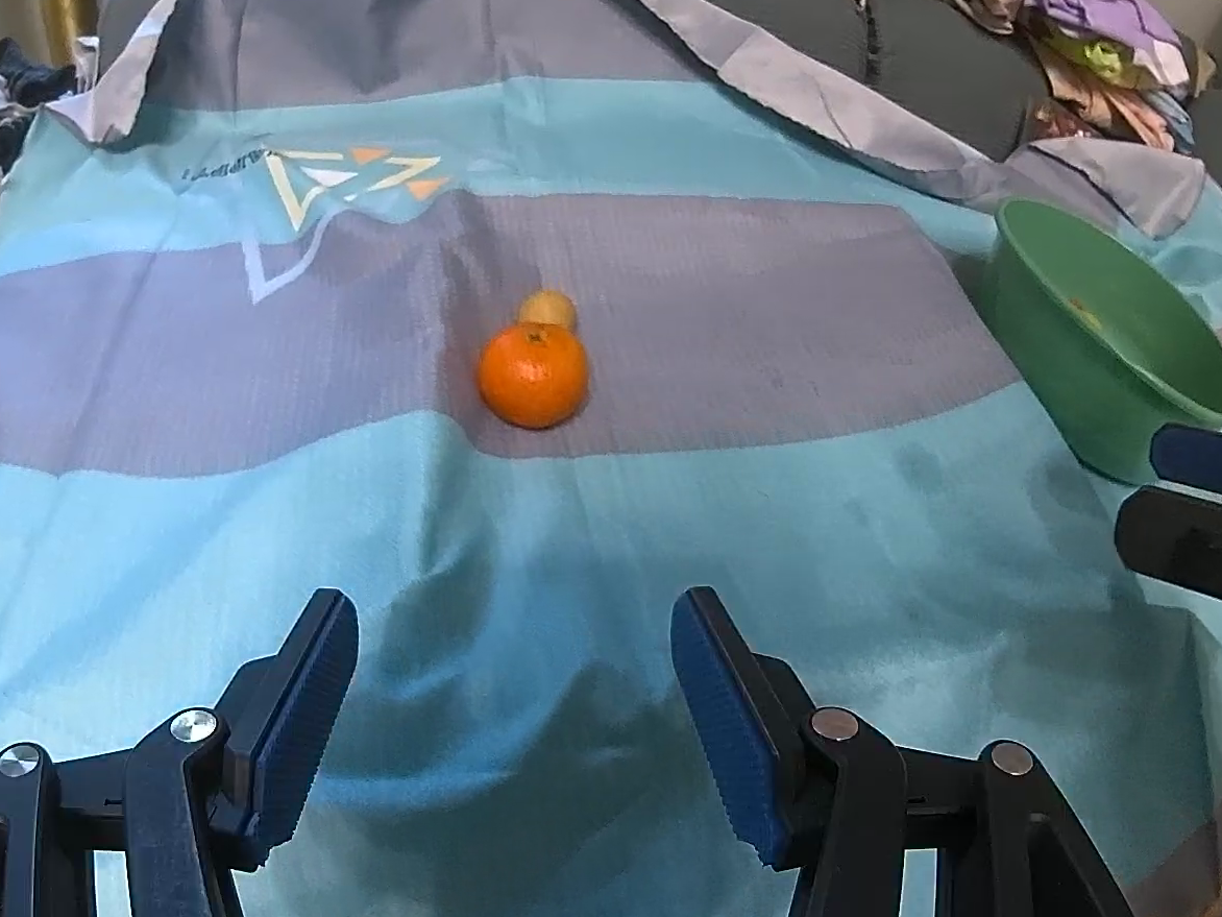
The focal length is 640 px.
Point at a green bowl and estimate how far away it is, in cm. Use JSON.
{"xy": [1059, 298], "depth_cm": 22.3}
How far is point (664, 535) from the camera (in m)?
0.222
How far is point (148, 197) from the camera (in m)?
0.366
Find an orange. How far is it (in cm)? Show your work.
Position in the image: (533, 369)
Opposite edges: (478, 376), (588, 376)
Size in the image = 588 - 478 = 110 px
True size: about 4.1 cm
Depth = focal length * true size / size in the image = 640 * 4.1 / 110 = 23.9 cm
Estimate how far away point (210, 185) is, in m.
0.381
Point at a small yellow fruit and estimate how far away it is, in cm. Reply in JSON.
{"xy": [556, 303], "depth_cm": 27.9}
